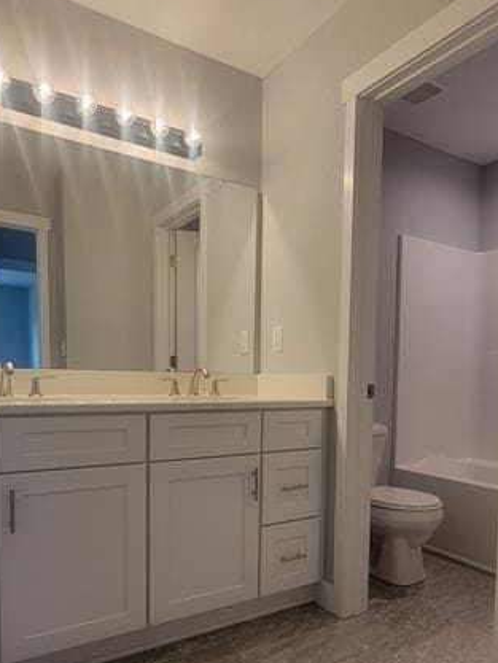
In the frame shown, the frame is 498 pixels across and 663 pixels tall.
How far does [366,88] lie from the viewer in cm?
192

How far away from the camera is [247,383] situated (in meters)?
2.37

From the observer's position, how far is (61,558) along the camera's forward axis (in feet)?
4.58

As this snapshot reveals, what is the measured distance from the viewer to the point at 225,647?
5.26 ft

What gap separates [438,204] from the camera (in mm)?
3161

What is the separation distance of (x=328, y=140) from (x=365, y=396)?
1.03 m

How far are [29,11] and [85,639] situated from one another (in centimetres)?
218

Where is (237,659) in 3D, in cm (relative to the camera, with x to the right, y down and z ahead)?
(-4, 111, 153)

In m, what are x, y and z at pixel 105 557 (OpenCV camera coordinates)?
(-0.45, 0.71, 1.47)

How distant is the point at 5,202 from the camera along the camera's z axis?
1.94 meters

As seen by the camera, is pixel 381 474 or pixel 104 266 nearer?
pixel 104 266

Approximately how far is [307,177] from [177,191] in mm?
569

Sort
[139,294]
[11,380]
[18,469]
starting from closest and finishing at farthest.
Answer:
[18,469] < [11,380] < [139,294]

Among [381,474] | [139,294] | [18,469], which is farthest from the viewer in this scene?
[381,474]

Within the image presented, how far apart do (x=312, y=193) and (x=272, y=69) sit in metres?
0.68

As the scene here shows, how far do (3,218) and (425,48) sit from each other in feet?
5.06

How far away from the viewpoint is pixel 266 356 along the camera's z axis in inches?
93.1

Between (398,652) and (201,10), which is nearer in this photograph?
(398,652)

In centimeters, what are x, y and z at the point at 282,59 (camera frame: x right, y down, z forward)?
(15, -116, 240)

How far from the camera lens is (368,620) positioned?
5.87 feet

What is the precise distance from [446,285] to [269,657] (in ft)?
7.83

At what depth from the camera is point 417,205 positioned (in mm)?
3063
